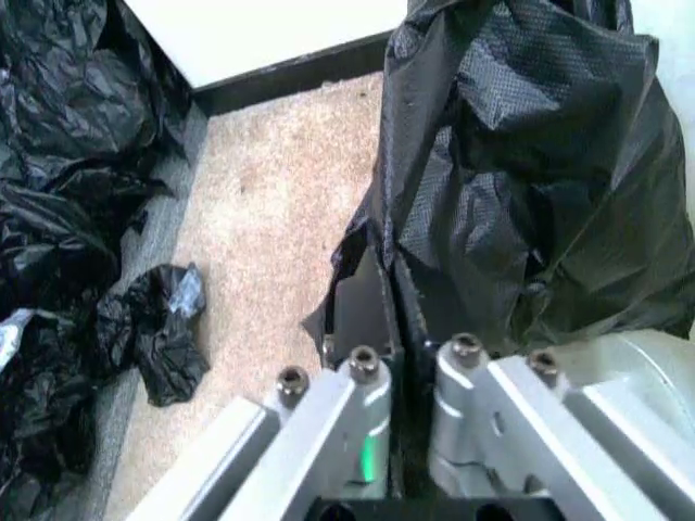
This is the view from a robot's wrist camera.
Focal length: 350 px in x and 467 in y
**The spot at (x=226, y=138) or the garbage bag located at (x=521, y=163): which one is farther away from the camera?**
The spot at (x=226, y=138)

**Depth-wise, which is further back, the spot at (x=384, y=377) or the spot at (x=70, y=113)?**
The spot at (x=70, y=113)

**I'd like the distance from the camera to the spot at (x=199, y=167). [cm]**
68.8 cm

